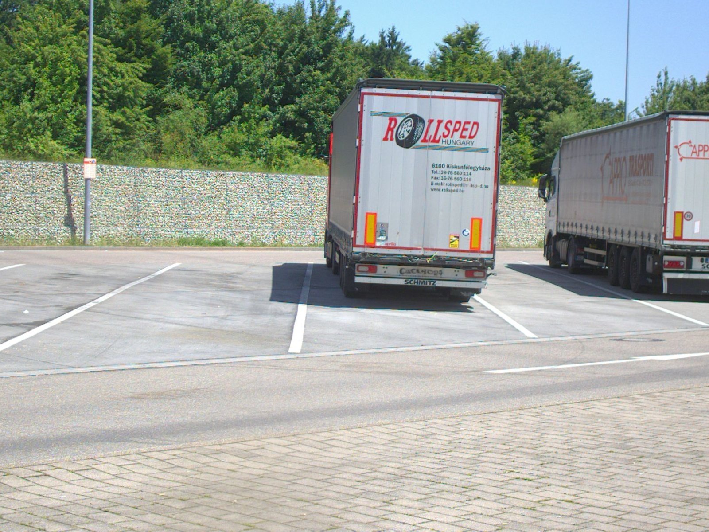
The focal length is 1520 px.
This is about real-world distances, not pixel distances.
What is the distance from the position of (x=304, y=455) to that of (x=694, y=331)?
16.4 metres

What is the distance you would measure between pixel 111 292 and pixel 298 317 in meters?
4.93

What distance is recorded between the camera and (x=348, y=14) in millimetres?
63053

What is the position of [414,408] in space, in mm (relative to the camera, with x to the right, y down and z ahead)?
(499, 1194, 12785)

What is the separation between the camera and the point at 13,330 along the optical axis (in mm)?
20182

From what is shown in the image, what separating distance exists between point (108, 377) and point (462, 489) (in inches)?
308

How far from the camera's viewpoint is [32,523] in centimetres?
705

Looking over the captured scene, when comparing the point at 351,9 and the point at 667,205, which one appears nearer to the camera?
the point at 667,205

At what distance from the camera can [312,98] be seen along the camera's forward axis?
195ft

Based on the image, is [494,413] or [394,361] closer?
[494,413]

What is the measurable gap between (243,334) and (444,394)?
7487 millimetres

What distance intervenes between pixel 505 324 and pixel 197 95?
104 ft

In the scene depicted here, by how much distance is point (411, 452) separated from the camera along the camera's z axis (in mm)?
9585

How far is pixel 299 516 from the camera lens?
749 cm

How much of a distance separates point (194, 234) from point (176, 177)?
203cm

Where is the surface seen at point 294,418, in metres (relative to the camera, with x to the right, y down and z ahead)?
(-0.47, 1.19, 11.88)

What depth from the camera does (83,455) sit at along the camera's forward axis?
995 centimetres

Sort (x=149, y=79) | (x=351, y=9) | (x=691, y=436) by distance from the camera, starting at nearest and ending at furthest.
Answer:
(x=691, y=436) → (x=149, y=79) → (x=351, y=9)

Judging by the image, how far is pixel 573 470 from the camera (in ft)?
30.1

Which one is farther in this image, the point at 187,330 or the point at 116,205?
the point at 116,205

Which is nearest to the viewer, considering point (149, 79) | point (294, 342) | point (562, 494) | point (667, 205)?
point (562, 494)

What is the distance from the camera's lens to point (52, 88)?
167 ft

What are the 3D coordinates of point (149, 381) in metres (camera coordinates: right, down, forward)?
(-2.05, 1.14, 15.09)
